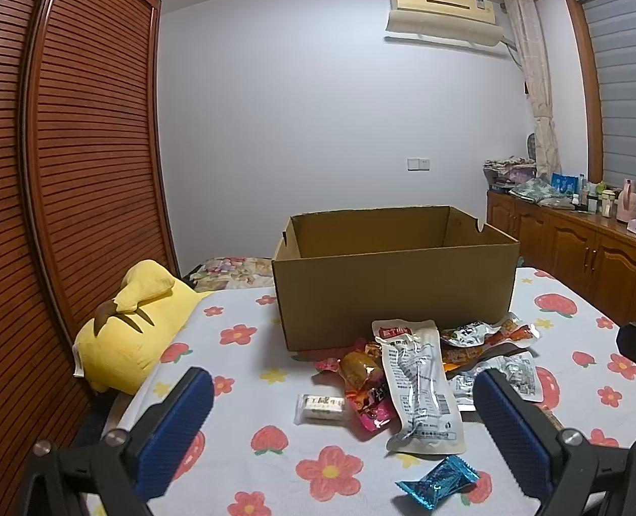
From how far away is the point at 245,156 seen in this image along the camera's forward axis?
7.011ft

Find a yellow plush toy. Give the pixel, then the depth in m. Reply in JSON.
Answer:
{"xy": [135, 324], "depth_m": 0.593}

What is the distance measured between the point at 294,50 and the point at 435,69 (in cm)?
104.3

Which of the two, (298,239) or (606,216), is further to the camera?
(606,216)

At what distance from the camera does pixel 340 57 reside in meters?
1.905

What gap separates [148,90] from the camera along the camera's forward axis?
105.0 cm

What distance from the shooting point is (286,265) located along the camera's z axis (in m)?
0.339

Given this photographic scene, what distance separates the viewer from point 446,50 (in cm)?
185.0

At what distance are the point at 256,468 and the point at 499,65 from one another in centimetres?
283.7

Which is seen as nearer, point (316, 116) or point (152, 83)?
point (152, 83)

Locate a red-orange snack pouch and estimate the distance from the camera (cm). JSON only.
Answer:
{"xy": [366, 392], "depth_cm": 27.8}

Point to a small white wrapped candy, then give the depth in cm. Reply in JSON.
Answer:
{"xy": [322, 408], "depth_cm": 26.8}

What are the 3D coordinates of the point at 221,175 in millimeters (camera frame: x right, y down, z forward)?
(-720, -619, 2176)

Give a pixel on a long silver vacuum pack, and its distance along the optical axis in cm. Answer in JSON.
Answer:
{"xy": [420, 390], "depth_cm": 25.7}

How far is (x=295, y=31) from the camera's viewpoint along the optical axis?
1.838m

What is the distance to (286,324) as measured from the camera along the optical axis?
0.368m

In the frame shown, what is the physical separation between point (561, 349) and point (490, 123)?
2330 mm

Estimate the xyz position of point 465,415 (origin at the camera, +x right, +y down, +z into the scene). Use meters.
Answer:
(0.140, 0.150, 0.246)

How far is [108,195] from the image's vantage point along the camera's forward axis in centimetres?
85.5

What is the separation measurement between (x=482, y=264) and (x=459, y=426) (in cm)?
19.9

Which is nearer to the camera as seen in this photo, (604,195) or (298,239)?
(298,239)

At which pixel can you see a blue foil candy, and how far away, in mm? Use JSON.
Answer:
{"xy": [439, 482], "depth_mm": 169}
